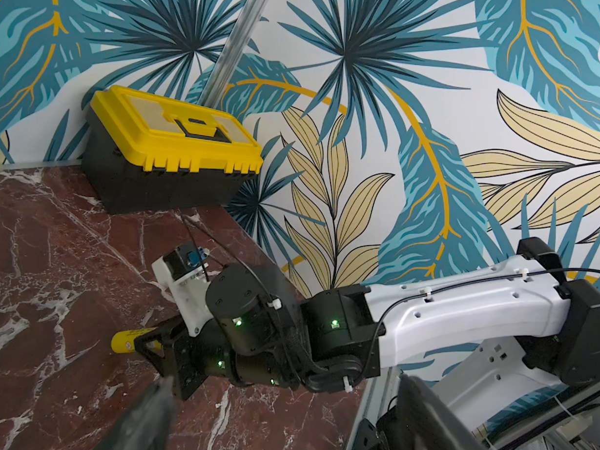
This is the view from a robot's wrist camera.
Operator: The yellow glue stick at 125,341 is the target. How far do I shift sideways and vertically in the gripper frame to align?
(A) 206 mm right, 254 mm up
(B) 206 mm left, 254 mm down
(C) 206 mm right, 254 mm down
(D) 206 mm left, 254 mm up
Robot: B
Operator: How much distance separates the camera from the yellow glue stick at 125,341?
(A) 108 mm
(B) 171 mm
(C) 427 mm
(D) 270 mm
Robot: C
